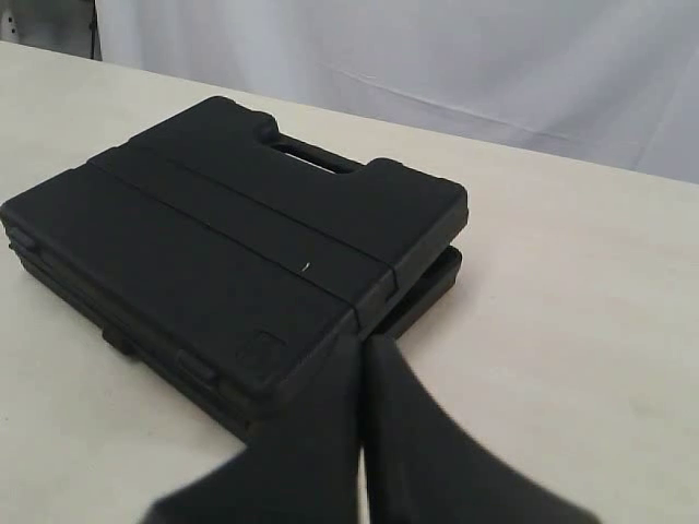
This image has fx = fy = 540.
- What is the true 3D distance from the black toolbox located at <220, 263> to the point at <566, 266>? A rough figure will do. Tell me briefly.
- About 29 cm apart.
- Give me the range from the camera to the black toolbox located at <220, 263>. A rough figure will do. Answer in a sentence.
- I'd estimate 34 cm.
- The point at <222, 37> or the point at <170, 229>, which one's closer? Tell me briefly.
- Going with the point at <170, 229>.
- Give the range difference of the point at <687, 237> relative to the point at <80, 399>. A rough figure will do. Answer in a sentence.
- I'd say 19 cm.
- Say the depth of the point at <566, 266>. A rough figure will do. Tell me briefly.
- Maybe 46 cm.
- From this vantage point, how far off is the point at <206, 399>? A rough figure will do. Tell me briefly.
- Maybe 31 cm.
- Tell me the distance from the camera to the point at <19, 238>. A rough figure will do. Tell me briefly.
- Close to 39 cm.
